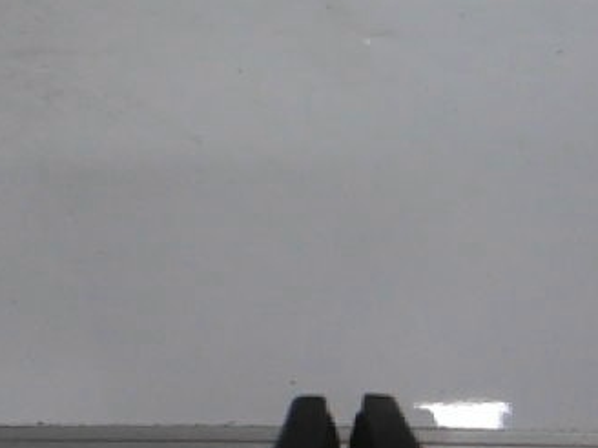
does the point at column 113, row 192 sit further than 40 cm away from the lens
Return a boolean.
False
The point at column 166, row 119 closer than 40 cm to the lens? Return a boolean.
True
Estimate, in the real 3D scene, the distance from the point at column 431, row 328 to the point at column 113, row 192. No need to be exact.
Around 7 cm.
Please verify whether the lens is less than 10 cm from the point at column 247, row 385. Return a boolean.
False
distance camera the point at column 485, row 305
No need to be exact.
Around 17 cm.
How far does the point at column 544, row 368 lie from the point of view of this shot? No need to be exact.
Around 17 cm.
